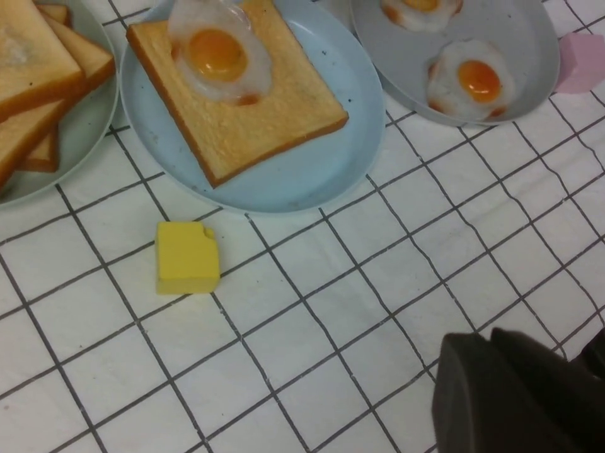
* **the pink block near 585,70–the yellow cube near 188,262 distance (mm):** 367
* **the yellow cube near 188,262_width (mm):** 35
